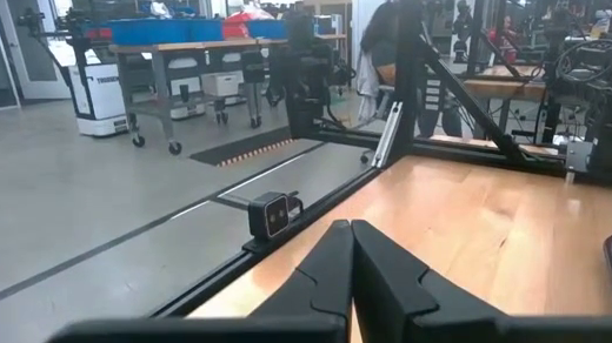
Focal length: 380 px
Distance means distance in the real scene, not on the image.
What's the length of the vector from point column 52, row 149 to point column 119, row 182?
1.53 m
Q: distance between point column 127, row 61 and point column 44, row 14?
1.82 m
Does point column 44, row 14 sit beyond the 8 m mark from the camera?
nope
